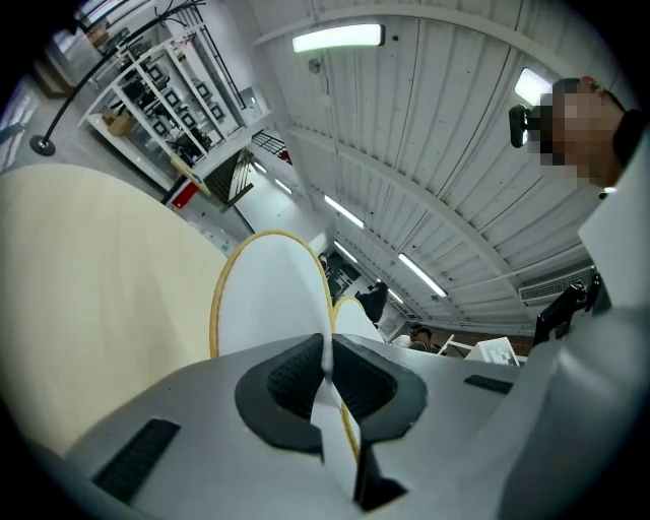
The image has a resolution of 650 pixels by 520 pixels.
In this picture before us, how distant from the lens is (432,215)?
2095mm

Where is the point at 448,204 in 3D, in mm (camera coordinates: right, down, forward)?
(1652, -755, 1713)

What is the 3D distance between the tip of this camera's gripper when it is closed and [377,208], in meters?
3.401

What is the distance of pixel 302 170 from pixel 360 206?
6.775 feet

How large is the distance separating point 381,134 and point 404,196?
1.029 meters

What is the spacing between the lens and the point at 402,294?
17.010 feet

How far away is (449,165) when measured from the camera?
131.9cm

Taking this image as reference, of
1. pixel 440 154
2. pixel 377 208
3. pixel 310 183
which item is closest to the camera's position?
pixel 440 154

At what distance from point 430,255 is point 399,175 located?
1.748 m

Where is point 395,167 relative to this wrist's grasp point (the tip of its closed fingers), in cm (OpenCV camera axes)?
(100.4, -142.8, 185.3)

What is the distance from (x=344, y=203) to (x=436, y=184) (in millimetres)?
2654

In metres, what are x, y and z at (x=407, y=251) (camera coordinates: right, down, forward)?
(1.882, -0.201, 3.347)

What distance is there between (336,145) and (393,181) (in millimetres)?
1232

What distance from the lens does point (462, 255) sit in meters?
2.054

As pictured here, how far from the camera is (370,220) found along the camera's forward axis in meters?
3.722

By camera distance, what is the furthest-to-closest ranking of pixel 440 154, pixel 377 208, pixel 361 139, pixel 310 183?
pixel 310 183 > pixel 377 208 > pixel 361 139 > pixel 440 154

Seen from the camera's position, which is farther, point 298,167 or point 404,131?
point 298,167

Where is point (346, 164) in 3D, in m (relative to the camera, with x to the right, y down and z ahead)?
(0.392, -1.901, 2.744)

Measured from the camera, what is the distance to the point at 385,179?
2071 millimetres

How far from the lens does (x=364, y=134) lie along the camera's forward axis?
1.896 metres

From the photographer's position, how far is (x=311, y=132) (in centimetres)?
259.6

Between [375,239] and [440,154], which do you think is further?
[375,239]

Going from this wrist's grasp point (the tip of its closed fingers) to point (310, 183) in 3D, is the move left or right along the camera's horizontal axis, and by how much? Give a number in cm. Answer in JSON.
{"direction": "left", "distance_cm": 54.1}

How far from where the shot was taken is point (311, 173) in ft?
13.527

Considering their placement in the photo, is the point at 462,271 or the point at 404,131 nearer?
the point at 404,131

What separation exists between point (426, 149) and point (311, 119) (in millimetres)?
2232
